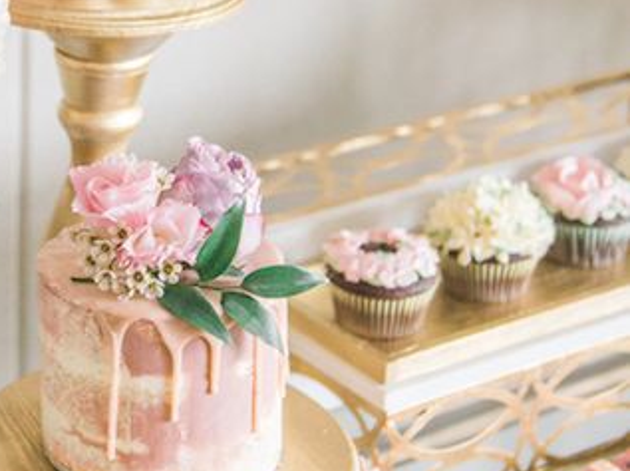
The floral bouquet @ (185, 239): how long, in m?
0.137 m
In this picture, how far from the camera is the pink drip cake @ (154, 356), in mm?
1495 mm
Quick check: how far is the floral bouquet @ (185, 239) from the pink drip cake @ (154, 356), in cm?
6.5 cm
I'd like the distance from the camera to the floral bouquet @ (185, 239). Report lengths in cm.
151.0 cm
